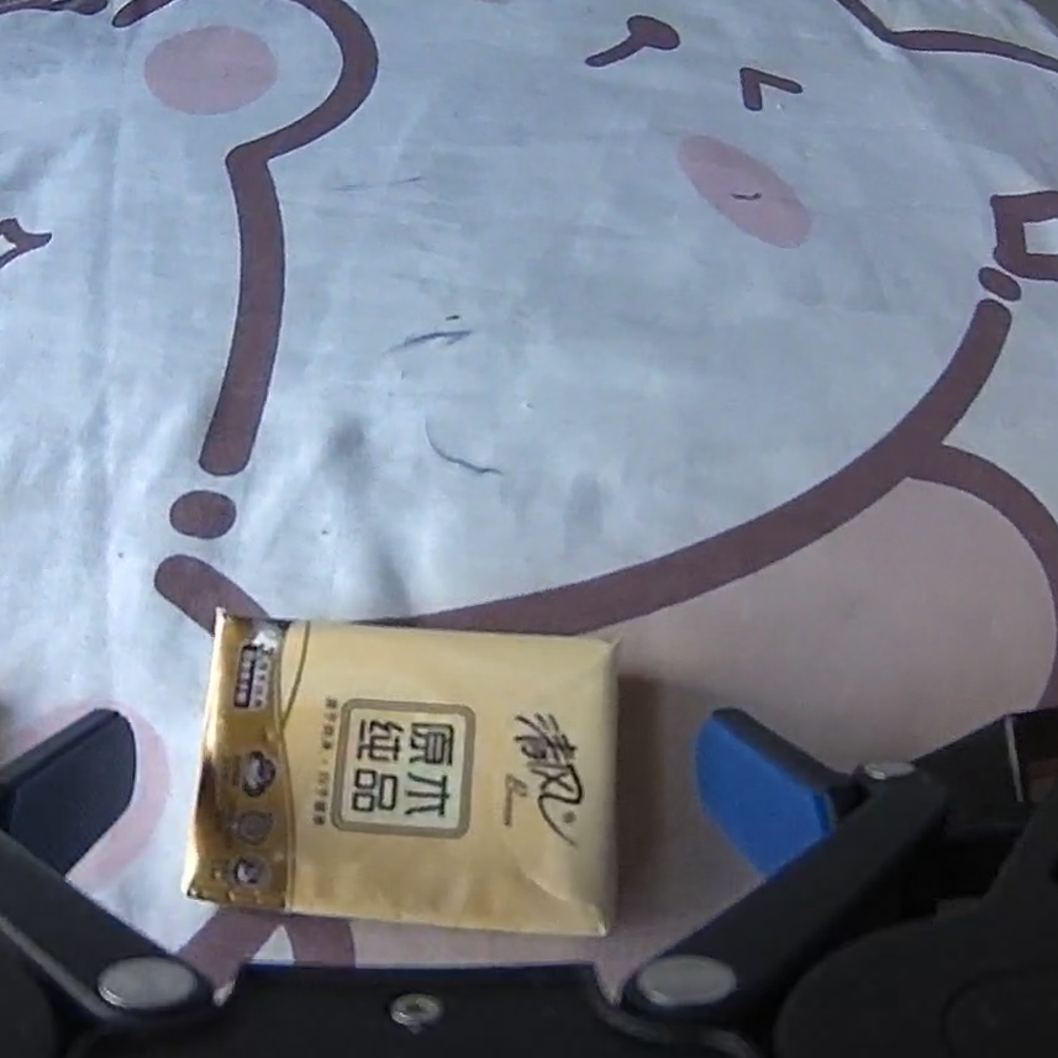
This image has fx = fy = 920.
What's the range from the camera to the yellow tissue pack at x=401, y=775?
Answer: 0.150 meters
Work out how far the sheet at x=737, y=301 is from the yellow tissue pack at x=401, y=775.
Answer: 0.149 meters
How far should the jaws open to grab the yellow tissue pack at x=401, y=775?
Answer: 0.071 meters
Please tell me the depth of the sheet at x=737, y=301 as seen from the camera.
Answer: 0.225 meters
